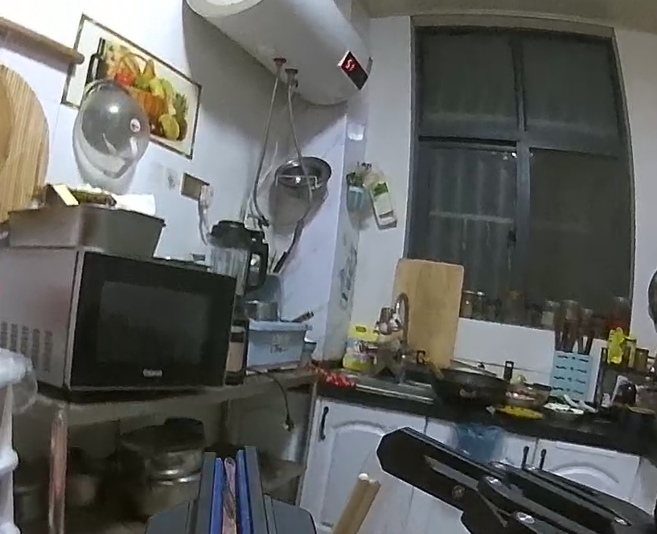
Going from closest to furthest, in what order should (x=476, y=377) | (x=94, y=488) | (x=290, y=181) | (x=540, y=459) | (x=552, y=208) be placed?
(x=94, y=488), (x=540, y=459), (x=476, y=377), (x=290, y=181), (x=552, y=208)

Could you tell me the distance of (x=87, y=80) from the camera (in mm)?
1199

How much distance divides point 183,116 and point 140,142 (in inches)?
14.94

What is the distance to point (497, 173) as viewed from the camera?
2447mm

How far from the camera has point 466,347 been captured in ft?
7.196

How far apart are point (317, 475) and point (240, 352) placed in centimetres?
74.8

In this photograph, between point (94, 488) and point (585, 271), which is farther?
point (585, 271)

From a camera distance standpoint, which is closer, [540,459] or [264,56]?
[540,459]

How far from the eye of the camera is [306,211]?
2.152m

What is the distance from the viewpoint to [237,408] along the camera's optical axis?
6.275 feet

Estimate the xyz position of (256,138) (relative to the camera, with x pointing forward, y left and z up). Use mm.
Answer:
(2041, 282, 546)

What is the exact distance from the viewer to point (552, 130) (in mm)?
2356

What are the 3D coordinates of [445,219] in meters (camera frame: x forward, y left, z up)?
(2.511, -0.608, 0.256)

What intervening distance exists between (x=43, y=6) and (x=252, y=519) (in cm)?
139.3

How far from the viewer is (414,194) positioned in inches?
98.46

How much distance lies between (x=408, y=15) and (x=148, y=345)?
7.960 ft

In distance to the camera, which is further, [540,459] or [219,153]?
[219,153]

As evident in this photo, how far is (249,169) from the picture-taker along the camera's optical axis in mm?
2007

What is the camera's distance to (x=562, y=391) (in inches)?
77.97

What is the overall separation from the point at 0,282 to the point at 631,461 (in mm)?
1963

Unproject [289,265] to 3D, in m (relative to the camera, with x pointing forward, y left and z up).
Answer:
(2.197, 0.170, 0.006)

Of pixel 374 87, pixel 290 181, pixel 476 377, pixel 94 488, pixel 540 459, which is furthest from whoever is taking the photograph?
pixel 374 87

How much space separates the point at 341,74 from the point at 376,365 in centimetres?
126.7
